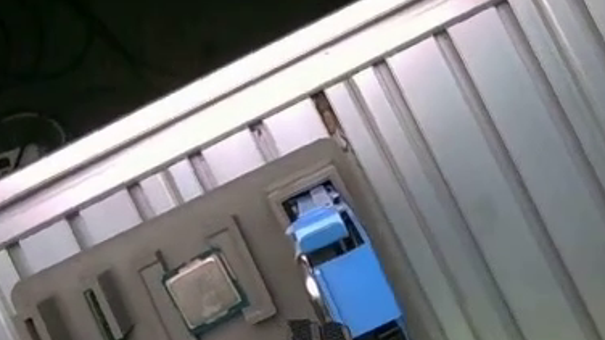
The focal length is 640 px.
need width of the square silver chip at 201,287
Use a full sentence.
The real width of the square silver chip at 201,287 is roughly 3.4 cm.
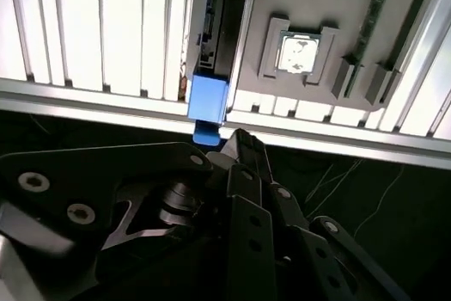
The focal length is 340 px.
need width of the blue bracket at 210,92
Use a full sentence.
The real width of the blue bracket at 210,92 is roughly 2.1 cm.
